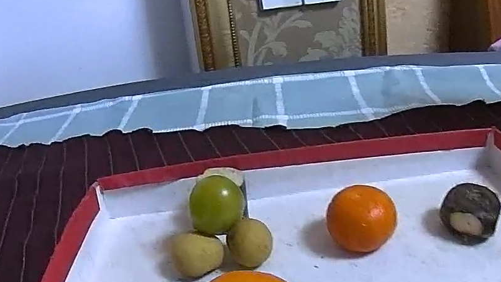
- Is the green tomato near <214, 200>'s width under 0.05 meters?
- Yes
